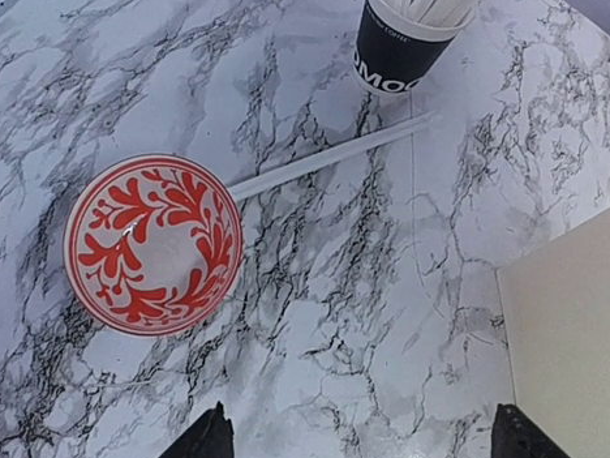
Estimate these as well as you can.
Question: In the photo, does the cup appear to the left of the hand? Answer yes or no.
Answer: No.

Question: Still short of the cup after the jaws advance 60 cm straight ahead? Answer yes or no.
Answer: No.

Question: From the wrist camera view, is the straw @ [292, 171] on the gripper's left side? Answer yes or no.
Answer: Yes.

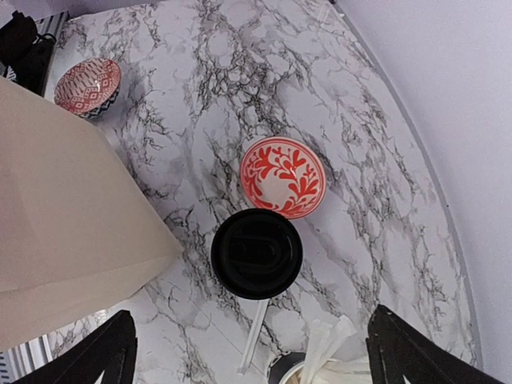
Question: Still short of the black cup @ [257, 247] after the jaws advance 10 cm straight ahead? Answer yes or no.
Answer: Yes.

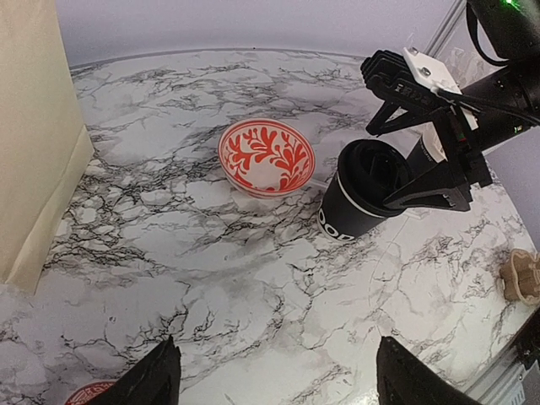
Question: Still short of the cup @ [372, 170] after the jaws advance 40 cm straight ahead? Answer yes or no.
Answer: No.

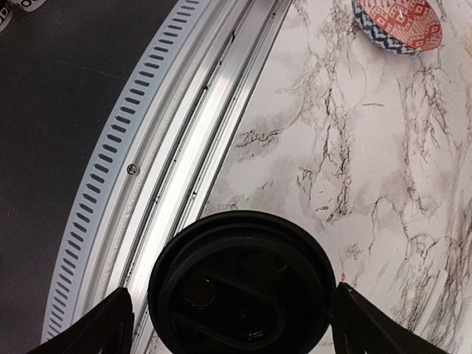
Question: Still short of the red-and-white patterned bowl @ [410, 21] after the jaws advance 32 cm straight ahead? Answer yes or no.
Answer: No.

